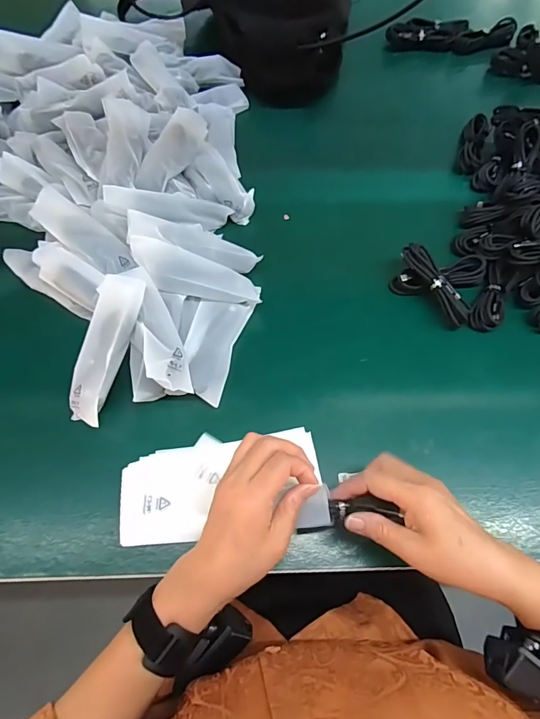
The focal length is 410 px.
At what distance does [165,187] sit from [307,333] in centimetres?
26.5

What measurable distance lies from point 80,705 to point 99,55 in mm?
777

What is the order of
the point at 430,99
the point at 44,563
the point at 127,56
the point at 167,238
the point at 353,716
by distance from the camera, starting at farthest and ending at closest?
the point at 430,99, the point at 127,56, the point at 167,238, the point at 44,563, the point at 353,716

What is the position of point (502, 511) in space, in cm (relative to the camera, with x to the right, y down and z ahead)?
(23.4, 15.3, 39.3)

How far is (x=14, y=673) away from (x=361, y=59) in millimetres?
2368

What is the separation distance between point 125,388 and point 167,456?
8.8 cm

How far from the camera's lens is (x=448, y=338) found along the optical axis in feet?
1.56

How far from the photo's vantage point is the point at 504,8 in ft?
5.75

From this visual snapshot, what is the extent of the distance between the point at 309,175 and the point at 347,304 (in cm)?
24.7

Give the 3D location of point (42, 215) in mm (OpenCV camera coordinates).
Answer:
(-263, -166, 489)

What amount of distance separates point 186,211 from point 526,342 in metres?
0.44

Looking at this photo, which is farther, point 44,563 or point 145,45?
point 145,45

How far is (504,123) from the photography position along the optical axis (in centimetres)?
58.0

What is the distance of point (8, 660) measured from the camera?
1.62m

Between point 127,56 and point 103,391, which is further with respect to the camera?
point 127,56

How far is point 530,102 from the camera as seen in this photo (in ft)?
2.30

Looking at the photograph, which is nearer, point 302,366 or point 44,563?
point 44,563

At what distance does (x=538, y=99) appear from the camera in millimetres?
696

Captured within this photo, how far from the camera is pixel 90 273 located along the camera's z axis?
1.494 ft

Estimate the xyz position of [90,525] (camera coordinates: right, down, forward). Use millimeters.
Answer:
(-174, 163, 394)

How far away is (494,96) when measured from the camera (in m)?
0.71

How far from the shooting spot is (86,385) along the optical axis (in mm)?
422

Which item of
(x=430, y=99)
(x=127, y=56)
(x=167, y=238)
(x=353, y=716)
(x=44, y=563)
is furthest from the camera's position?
(x=430, y=99)
